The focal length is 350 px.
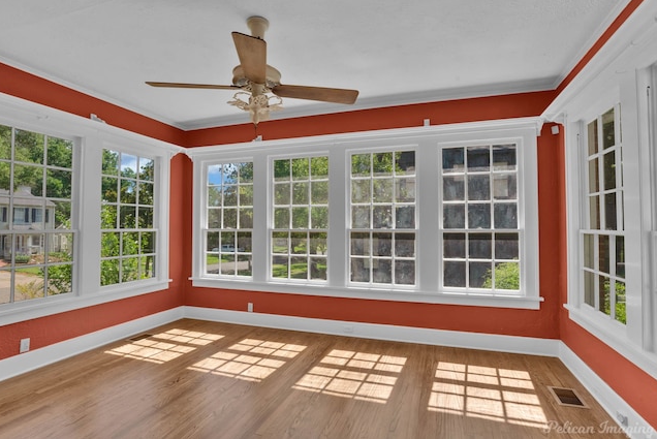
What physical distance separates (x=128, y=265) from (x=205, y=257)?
1064 mm

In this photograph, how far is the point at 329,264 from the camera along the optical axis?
4.59 m

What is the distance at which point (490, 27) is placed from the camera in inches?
106

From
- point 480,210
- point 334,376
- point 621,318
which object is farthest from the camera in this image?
point 480,210

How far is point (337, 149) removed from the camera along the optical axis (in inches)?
179

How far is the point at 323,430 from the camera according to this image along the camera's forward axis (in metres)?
2.41

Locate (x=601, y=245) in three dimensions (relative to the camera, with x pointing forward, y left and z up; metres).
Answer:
(2.87, -2.25, -0.21)

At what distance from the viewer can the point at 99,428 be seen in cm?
242

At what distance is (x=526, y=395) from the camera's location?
2894mm

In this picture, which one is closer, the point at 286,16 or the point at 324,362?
the point at 286,16

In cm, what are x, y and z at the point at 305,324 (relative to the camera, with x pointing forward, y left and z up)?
(465, 31, -141)

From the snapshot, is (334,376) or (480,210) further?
(480,210)

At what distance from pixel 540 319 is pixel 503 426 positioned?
1.73 m

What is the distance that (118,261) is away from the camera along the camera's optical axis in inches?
175

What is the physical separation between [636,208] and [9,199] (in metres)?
5.13

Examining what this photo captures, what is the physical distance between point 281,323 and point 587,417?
336 centimetres

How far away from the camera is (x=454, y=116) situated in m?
4.06

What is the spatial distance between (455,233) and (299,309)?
2240 millimetres

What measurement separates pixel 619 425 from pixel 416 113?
11.1 ft

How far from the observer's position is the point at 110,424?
2476mm

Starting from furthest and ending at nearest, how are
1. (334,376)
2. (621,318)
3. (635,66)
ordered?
1. (334,376)
2. (621,318)
3. (635,66)

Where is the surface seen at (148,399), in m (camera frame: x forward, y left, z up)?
(2.83, 1.47, -1.47)
